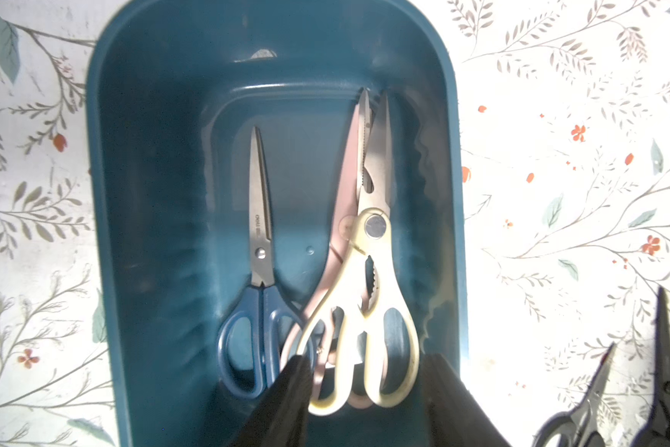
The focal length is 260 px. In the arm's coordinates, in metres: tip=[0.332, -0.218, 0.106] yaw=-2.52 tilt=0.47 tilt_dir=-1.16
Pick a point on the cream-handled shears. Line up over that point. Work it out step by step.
Cream-handled shears: pixel (372, 279)
Where the gripper would land: (351, 303)
Error right in the image ≈ 0.015 m
Error up in the image ≈ 0.013 m
Image right, in the arm's axes = (cos(yaw), sin(yaw)) = (cos(-2.52), sin(-2.52)) = (-0.813, -0.582)
Image up, in the arm's axes = (-sin(yaw), cos(yaw)) = (0.582, -0.813)
Move = error right × image right + error up × image up = 0.015 × (-0.813, -0.582) + 0.013 × (0.582, -0.813) = (-0.005, -0.019) m
New position = tip + move = (0.332, -0.218) + (-0.005, -0.019) = (0.327, -0.237) m
Length of the move = √((-0.005)² + (-0.019)²) = 0.01965 m
Already lined up (within 0.02 m)? 0.01965 < 0.02, so yes
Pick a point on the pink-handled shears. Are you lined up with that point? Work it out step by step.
Pink-handled shears: pixel (345, 178)
Where the gripper would land: (351, 303)
Error right in the image ≈ -0.003 m
Error up in the image ≈ 0.077 m
Image right, in the arm's axes = (cos(yaw), sin(yaw)) = (cos(-2.52), sin(-2.52)) = (-0.813, -0.582)
Image up, in the arm's axes = (-sin(yaw), cos(yaw)) = (0.582, -0.813)
Move = error right × image right + error up × image up = -0.003 × (-0.813, -0.582) + 0.077 × (0.582, -0.813) = (0.047, -0.061) m
New position = tip + move = (0.332, -0.218) + (0.047, -0.061) = (0.379, -0.279) m
Length of the move = √(0.047² + (-0.061)²) = 0.077 m
Lined up (within 0.02 m)? 0.077 ≥ 0.02, so no
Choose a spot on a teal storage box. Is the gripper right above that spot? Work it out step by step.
Teal storage box: pixel (155, 190)
Where the gripper would land: (351, 303)
Error right in the image ≈ -0.104 m
Error up in the image ≈ 0.066 m
Image right, in the arm's axes = (cos(yaw), sin(yaw)) = (cos(-2.52), sin(-2.52)) = (-0.813, -0.582)
Image up, in the arm's axes = (-sin(yaw), cos(yaw)) = (0.582, -0.813)
Move = error right × image right + error up × image up = -0.104 × (-0.813, -0.582) + 0.066 × (0.582, -0.813) = (0.123, 0.007) m
New position = tip + move = (0.332, -0.218) + (0.123, 0.007) = (0.455, -0.211) m
Length of the move = √(0.123² + 0.007²) = 0.123 m
Lined up (within 0.02 m)? 0.123 ≥ 0.02, so no
